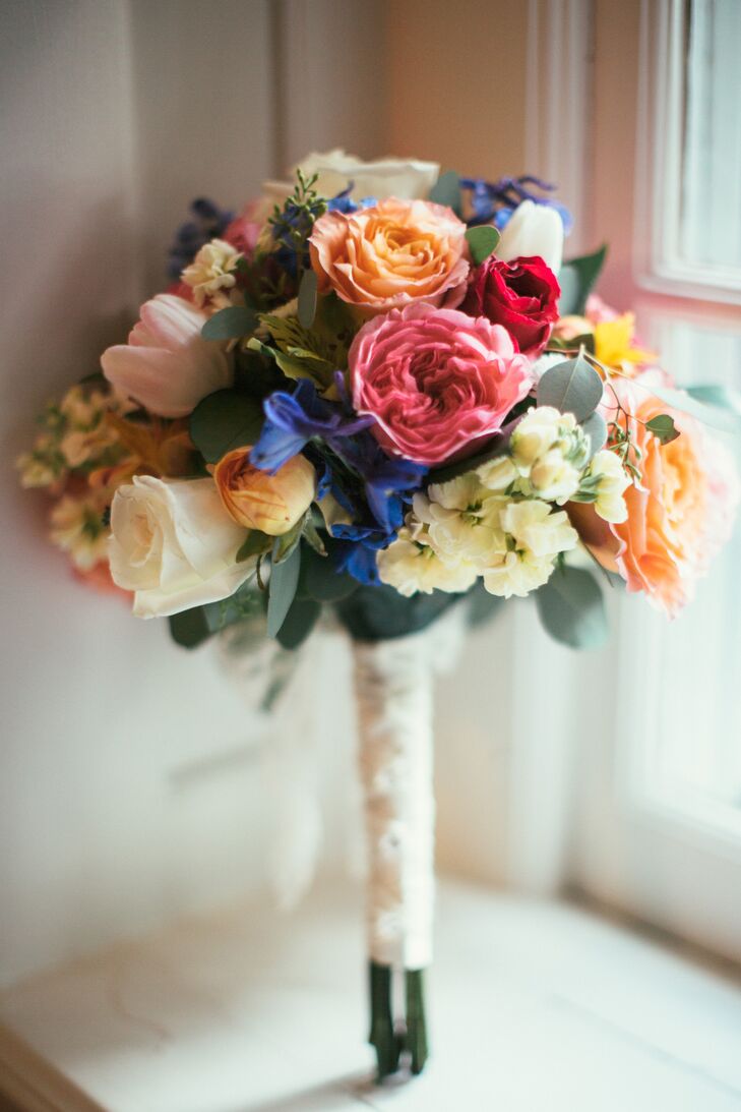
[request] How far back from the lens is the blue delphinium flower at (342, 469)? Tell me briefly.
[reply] 75.7cm, roughly.
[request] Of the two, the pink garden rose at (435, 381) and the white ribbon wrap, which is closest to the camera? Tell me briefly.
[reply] The pink garden rose is in front.
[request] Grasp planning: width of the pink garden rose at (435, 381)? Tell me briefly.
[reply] 7.5cm wide.
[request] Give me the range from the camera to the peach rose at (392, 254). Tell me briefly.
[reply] That's 76.5cm.
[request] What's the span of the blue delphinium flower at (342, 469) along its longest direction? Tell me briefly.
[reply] Looks like 7.8cm.
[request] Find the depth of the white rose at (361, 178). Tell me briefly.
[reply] Somewhere near 84.8cm.
